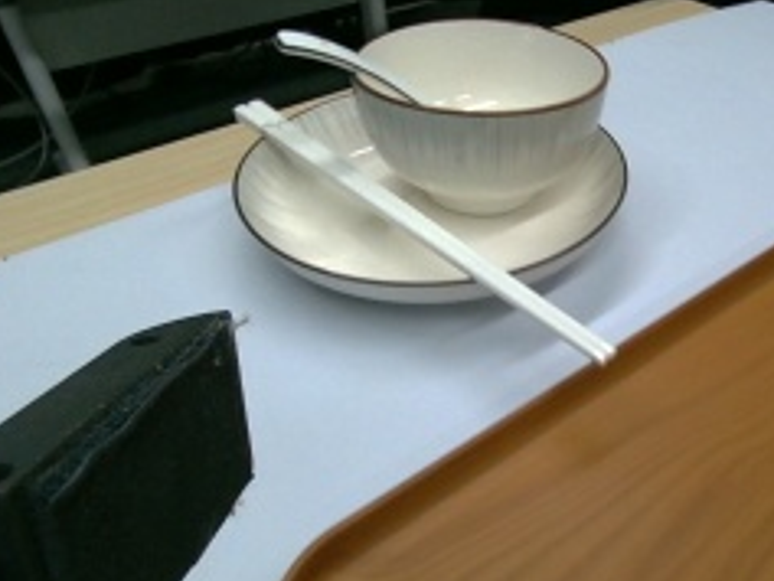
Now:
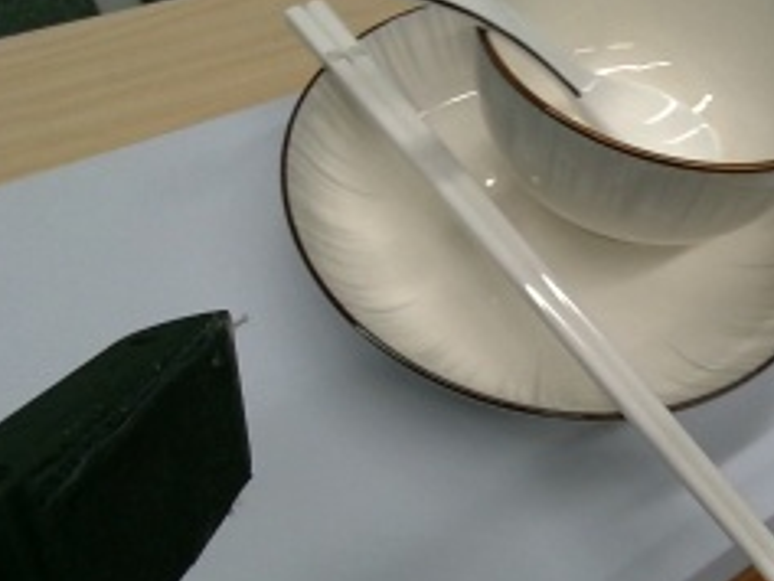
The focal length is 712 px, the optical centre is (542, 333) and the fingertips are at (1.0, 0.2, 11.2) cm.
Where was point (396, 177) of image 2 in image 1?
[319, 195]
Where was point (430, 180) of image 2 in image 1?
[336, 177]
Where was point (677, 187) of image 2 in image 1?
[484, 135]
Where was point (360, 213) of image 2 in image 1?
[297, 223]
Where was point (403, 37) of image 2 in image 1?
[319, 120]
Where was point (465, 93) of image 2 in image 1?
[367, 147]
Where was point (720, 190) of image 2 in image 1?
[513, 132]
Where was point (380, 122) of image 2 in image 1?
[299, 153]
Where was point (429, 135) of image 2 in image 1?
[333, 156]
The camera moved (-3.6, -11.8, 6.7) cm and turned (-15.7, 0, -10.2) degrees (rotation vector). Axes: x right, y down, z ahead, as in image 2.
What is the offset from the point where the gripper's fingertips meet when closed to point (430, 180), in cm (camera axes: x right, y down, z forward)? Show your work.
In image 1: (336, 177)
Lens distortion: small
With the camera's turn undone = (336, 177) rotated by (15.7, 0, 10.2) degrees = (366, -86)
Parallax in y = -86 - 180 = -266 px
Pixels from centre = -86 - 333 = -419 px
Depth = (focal length × move down - pixels from centre × move ahead) / parallax = (712 × (-11.8) - (-419) × 6.7) / (-266) = (-8401.6 - (-2807.3)) / (-266) = -5594.3 / (-266) = 21.0 cm
Right of the camera = (x - centre x) × depth / focal length = (430 - 542) × 21.0 / 712 = -3.3 cm
Down from the camera = (y - centre y) × depth / focal length = (180 - 333) × 21.0 / 712 = -4.5 cm
Offset = (right, down, depth) - fingertips = (-3.3, -4.5, 21.0) - (1.0, 0.2, 11.2) = (-4.3, -4.7, 9.8) cm
Would closing now pinch that exact spot? no
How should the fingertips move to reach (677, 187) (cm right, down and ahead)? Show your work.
In image 1: (484, 135)
Lens distortion: small
With the camera's turn undone = (484, 135) rotated by (15.7, 0, 10.2) degrees = (536, -106)
Parallax in y = -106 - 187 = -293 px
Pixels from centre = -106 - 333 = -439 px
Depth = (focal length × move down - pixels from centre × move ahead) / parallax = (712 × (-11.8) - (-439) × 6.7) / (-293) = (-8401.6 - (-2941.3)) / (-293) = -5460.3 / (-293) = 18.6 cm
Right of the camera = (x - centre x) × depth / focal length = (677 - 542) × 18.6 / 712 = 3.5 cm
Down from the camera = (y - centre y) × depth / focal length = (187 - 333) × 18.6 / 712 = -3.8 cm
Offset = (right, down, depth) - fingertips = (3.5, -3.8, 18.6) - (1.0, 0.2, 11.2) = (2.5, -4.0, 7.4) cm
Would closing now pinch that exact spot? no
